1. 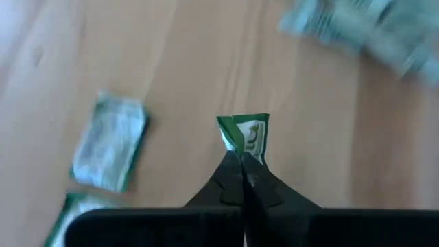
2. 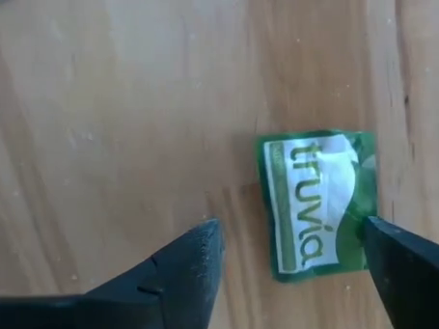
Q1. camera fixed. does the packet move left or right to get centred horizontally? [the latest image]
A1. Left.

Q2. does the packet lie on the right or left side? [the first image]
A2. Left.

